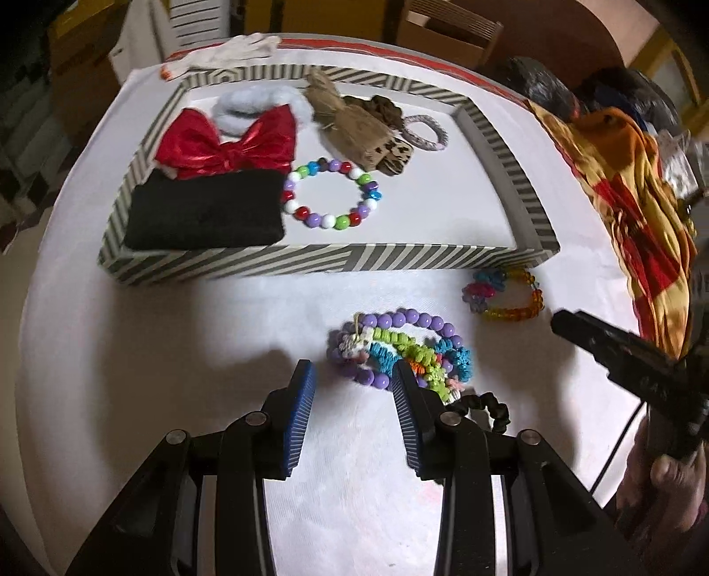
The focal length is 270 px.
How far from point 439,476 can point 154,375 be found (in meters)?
0.150

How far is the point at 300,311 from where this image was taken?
153 millimetres

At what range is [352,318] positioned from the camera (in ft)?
0.519

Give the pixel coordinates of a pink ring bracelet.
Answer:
(428,131)

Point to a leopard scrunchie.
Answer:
(396,154)

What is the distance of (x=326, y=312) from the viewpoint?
0.156 metres

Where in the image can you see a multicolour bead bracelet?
(333, 195)

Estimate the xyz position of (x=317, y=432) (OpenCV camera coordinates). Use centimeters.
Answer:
(-2.1, 7.2, 13.3)

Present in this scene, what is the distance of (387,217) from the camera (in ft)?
0.623

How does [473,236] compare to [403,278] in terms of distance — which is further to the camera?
[473,236]

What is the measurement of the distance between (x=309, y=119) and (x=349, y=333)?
0.184m

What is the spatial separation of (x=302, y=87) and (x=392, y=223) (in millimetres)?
190

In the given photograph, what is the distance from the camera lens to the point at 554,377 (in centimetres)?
18.1

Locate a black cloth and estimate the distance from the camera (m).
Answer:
(208, 213), 0.127 m

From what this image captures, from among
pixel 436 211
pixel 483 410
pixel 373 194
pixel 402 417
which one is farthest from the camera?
pixel 436 211

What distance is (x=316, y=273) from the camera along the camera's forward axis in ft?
0.531

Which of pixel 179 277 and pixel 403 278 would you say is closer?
pixel 179 277

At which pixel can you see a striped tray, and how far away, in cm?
(310,262), 14.3 cm

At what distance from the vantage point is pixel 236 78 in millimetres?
191

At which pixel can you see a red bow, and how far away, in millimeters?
[231, 144], 157 millimeters

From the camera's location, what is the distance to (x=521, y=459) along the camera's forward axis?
0.056 m

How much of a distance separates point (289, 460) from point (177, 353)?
10.3 centimetres

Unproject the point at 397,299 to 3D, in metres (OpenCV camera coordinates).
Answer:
(0.026, 0.001, 0.169)
